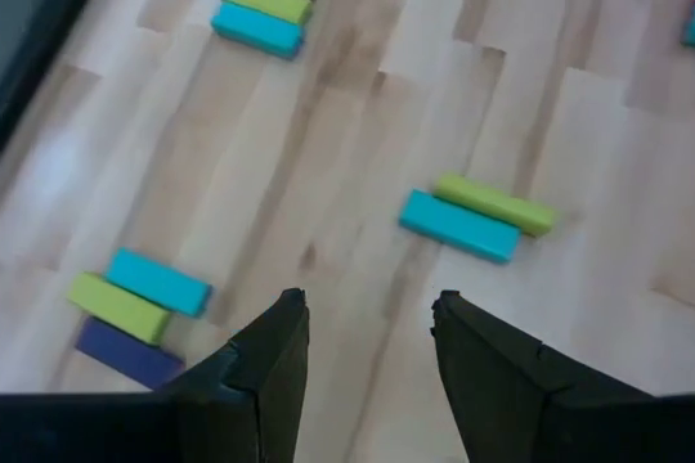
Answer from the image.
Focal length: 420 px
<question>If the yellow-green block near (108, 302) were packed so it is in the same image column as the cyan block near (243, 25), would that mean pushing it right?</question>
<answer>yes</answer>
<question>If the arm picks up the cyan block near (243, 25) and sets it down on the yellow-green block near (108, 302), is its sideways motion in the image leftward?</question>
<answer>yes</answer>
